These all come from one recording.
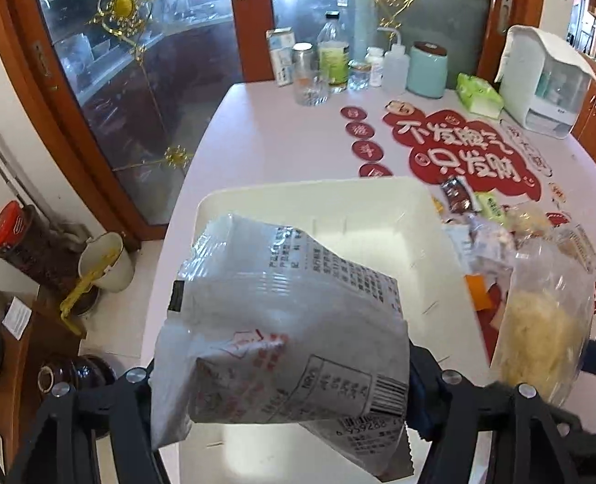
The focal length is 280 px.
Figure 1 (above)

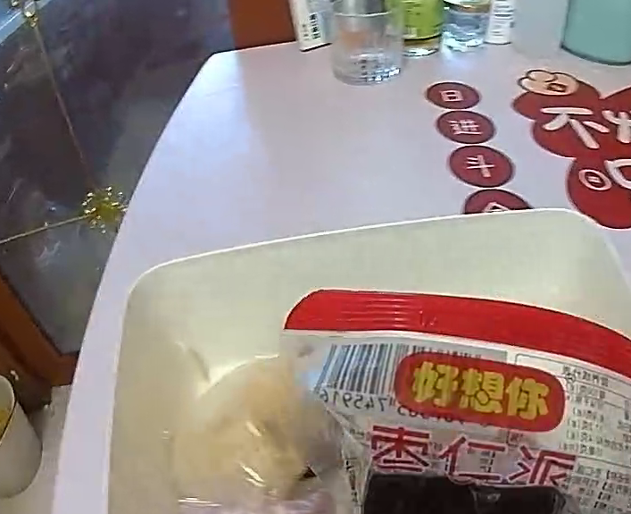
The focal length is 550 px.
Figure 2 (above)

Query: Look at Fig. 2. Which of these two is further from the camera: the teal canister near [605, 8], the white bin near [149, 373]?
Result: The teal canister.
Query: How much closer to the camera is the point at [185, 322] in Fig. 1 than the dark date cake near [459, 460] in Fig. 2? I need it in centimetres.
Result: 2.2 centimetres.
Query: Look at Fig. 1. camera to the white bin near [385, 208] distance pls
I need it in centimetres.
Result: 32.1 centimetres.
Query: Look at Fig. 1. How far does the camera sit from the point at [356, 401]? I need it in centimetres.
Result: 6.8 centimetres.
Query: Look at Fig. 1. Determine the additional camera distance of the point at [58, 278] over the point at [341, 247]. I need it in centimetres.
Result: 51.9 centimetres.
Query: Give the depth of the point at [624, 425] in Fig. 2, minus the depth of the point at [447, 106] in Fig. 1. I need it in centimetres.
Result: -48.0 centimetres.
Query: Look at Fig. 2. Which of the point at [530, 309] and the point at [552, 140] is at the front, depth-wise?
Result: The point at [530, 309].
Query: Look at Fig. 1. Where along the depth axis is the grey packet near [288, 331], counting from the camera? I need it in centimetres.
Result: 6.7 centimetres.
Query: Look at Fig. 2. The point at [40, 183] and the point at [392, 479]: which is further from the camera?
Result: The point at [40, 183].
